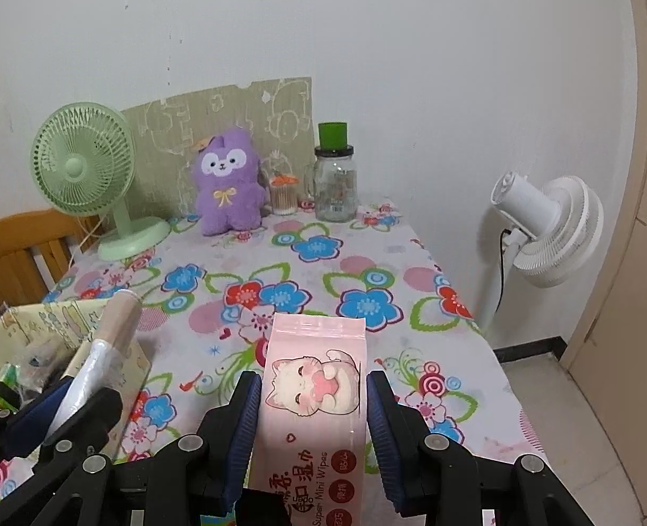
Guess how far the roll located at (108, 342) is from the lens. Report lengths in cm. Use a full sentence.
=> The roll located at (108, 342) sits 12.4 cm from the camera.
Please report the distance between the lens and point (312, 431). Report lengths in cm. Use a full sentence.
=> Relative to the camera, point (312, 431) sits at a depth of 10.0 cm.
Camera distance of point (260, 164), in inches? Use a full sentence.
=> From the viewpoint of this photo, point (260, 164) is 27.3 in away.
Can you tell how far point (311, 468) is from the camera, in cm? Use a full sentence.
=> Looking through the camera, point (311, 468) is about 9.3 cm away.
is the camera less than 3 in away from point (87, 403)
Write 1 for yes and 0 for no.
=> 0
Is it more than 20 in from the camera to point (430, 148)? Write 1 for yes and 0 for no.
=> 1
